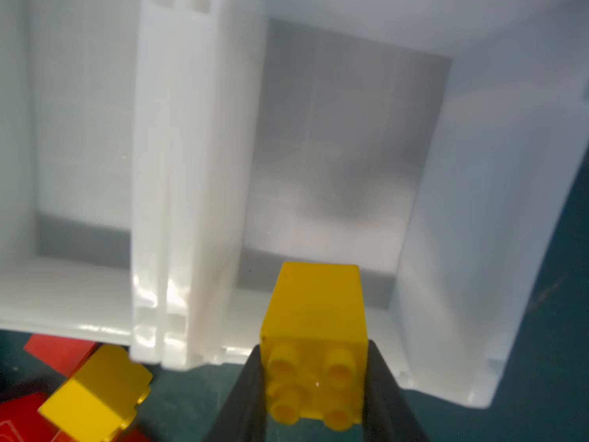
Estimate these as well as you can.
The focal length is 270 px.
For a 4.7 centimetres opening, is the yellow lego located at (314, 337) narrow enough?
yep
